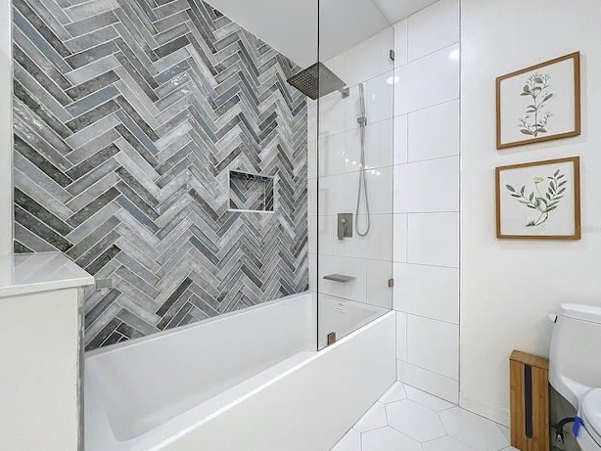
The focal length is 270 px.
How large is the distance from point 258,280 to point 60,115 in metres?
1.53

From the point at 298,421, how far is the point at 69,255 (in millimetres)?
1339

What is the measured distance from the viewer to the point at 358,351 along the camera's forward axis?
1.61m

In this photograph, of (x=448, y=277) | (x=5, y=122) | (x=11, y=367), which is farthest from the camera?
(x=448, y=277)

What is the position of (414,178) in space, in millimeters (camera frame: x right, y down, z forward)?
(839, -344, 1959)

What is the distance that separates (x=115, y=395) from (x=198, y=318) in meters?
0.56

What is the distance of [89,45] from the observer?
4.47 feet

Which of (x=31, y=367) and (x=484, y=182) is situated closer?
(x=31, y=367)

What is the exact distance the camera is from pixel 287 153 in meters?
2.41

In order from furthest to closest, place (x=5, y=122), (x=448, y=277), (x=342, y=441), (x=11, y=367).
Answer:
(x=448, y=277)
(x=342, y=441)
(x=5, y=122)
(x=11, y=367)

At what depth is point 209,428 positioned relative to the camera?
895 millimetres

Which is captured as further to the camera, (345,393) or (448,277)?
(448,277)

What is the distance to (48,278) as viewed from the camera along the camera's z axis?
0.63 meters

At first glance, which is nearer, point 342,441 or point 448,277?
point 342,441

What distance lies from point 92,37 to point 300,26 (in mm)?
1384

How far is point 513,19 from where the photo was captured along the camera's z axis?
1.55 m

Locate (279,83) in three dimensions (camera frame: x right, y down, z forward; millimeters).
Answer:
(-180, -1223, 2323)

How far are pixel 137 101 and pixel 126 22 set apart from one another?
0.41m

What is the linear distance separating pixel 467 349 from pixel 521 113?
1.45 meters

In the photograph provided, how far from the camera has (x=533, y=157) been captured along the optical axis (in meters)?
1.46

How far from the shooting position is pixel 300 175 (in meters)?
2.52

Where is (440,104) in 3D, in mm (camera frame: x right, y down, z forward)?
(967, -833, 1840)

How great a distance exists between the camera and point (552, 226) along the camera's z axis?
1.39 m
